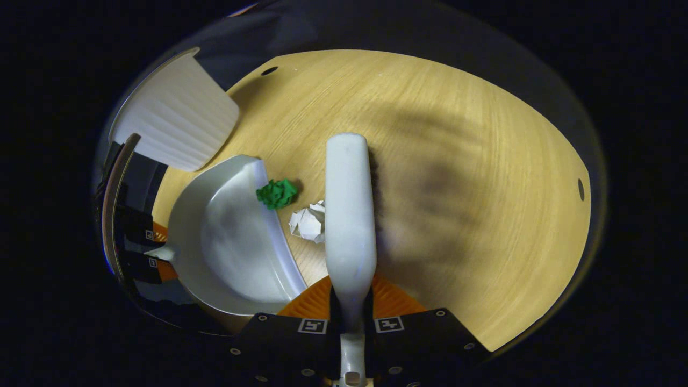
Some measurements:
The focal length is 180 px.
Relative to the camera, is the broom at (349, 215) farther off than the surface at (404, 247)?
No.

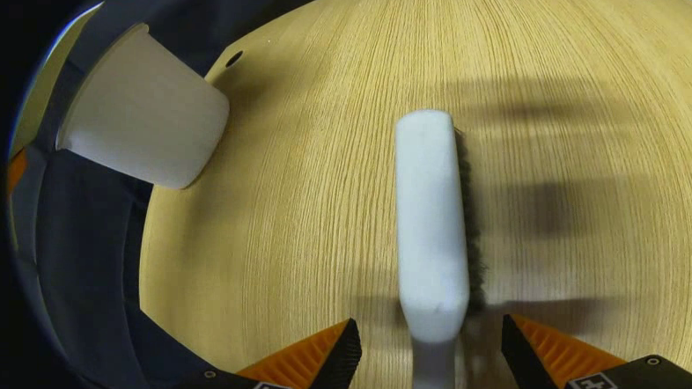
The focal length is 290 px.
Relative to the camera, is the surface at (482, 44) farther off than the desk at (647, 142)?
Yes.

